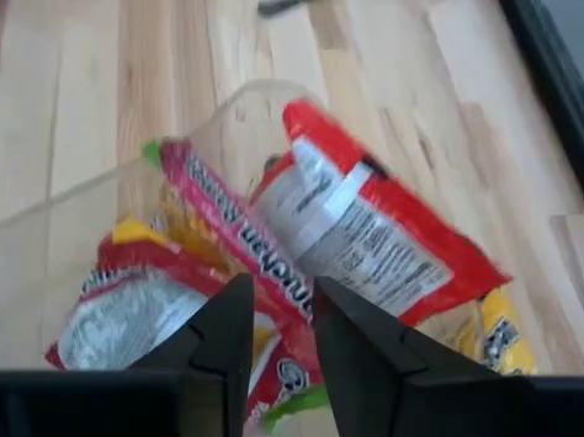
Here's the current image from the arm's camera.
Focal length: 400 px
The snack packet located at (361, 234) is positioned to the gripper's right.
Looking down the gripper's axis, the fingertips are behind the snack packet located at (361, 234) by 2.5 inches.
